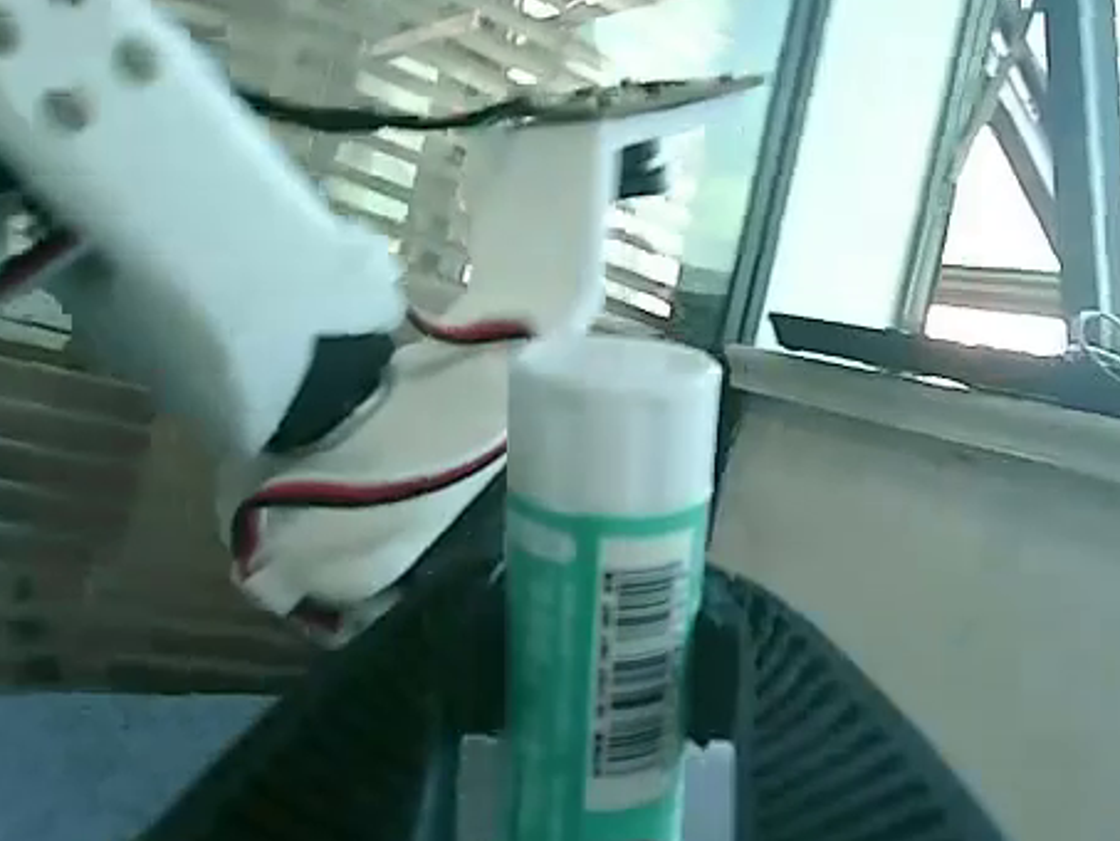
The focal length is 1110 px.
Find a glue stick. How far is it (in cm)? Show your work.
Location: (611, 411)
Edges: (509, 650), (687, 655)
Apparent size = √((687 - 509)² + (655 - 650)²) = 178 px
Actual size ≈ 1.9 cm
Distance from the camera = focal length × actual size / apparent size = 1110 × 1.9 / 178 = 11.8 cm
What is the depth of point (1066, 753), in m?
0.566
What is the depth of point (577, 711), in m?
0.115
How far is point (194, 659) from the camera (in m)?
0.672
